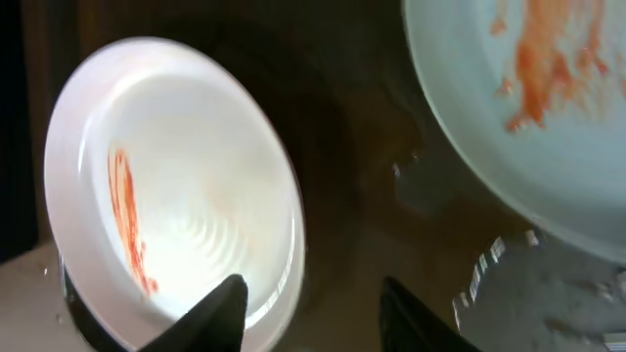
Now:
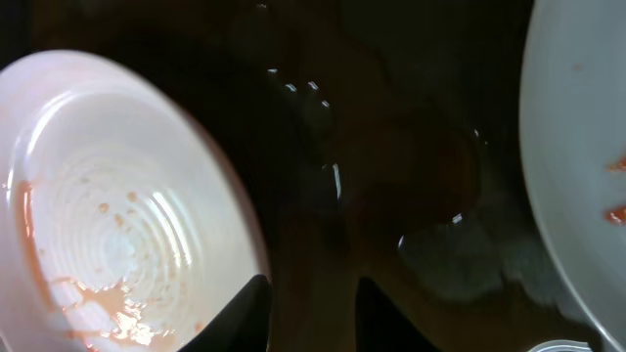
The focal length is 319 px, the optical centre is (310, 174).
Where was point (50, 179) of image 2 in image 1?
[106, 202]
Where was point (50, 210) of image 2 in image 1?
[108, 227]
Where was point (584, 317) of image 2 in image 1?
[512, 207]
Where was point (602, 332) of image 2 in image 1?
[526, 215]
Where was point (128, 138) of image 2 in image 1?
[162, 154]
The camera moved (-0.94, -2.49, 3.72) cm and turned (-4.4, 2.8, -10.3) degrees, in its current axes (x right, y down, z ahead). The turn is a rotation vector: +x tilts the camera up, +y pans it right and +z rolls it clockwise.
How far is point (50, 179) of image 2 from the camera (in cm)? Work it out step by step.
In image 1: (106, 202)
Lens distortion: small
Corrected for the turn = (106, 202) rotated by (4.4, -2.8, 10.3) degrees = (84, 139)
Shift in y = 139 - 179 = -40 px
Pixels from centre = 139 - 174 = -35 px
Depth = (focal length * move down - pixels from centre * move ahead) / shift = (319 * (-2.49) - (-35) * 3.72) / (-40) = (-794.31 - (-130.2)) / (-40) = -664.11 / (-40) = 16.6 cm
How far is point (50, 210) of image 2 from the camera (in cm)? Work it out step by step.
In image 1: (108, 227)
Lens distortion: small
Corrected for the turn = (108, 227) rotated by (4.4, -2.8, 10.3) degrees = (82, 164)
Shift in y = 164 - 210 = -46 px
Pixels from centre = 164 - 174 = -10 px
Depth = (focal length * move down - pixels from centre * move ahead) / shift = (319 * (-2.49) - (-10) * 3.72) / (-46) = (-794.31 - (-37.2)) / (-46) = -757.11 / (-46) = 16.5 cm
